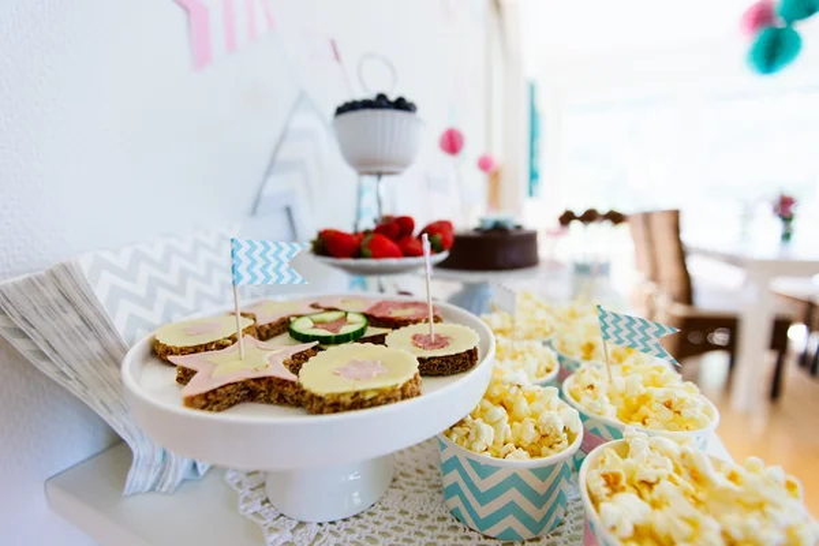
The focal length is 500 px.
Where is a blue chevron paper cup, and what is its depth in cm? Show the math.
Pixel: (617, 429)
Opposite edges: (583, 425), (713, 432)
Span in pixels = sqrt((713 - 583)^2 + (432 - 425)^2) = 130 px
Real span: about 9.3 cm
Depth = focal length * real span / span in pixels = 500 * 9.3 / 130 = 35.8 cm
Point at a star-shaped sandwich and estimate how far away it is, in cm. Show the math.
Pixel: (239, 376)
Opposite edges: (178, 381), (313, 352)
Span in pixels = sqrt((313 - 178)^2 + (381 - 352)^2) = 138 px
Real span: about 8.1 cm
Depth = focal length * real span / span in pixels = 500 * 8.1 / 138 = 29.3 cm
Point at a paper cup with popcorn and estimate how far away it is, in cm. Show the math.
Pixel: (511, 460)
Opposite edges: (487, 535), (534, 385)
Span in pixels = sqrt((534 - 487)^2 + (535 - 385)^2) = 157 px
Real span: about 10.4 cm
Depth = focal length * real span / span in pixels = 500 * 10.4 / 157 = 33.1 cm
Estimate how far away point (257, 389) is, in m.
0.30
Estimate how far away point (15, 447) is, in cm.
39.3
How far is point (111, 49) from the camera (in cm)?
44.5
